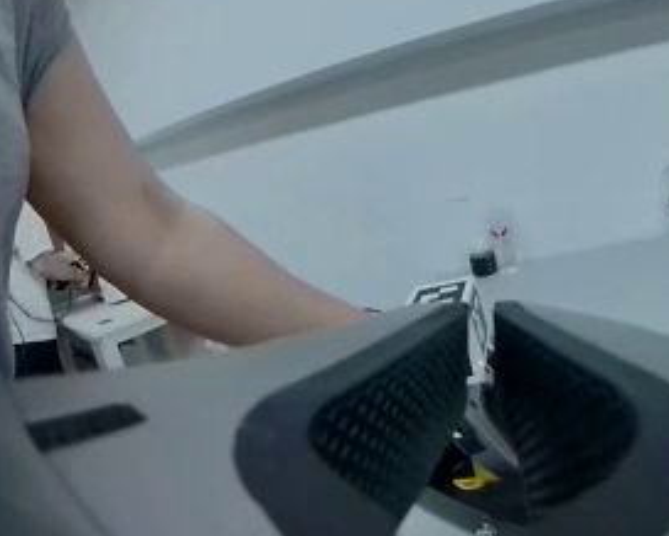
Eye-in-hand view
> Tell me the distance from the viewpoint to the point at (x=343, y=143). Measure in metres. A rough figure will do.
1.26 m
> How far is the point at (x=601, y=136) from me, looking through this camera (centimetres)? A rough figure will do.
81 cm
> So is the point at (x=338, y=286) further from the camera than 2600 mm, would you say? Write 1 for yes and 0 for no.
0
